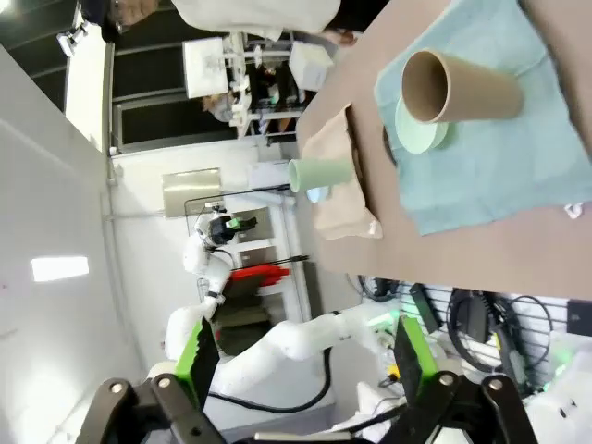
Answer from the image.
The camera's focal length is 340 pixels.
depth reading for pixel (470, 394):
9 cm
line length pixel (128, 325) to pixel (197, 190):
206 cm
camera depth of pixel (372, 173):
80 cm
pixel (300, 45) observed depth:
266 cm
pixel (403, 54) camera depth:
56 cm
distance from pixel (372, 173) to pixel (470, 394):
75 cm
straight-line distance pixel (403, 54) to pixel (300, 45):
247 cm
foreground pick, pixel (128, 325) vs pixel (388, 231):
Pixel (388, 231)
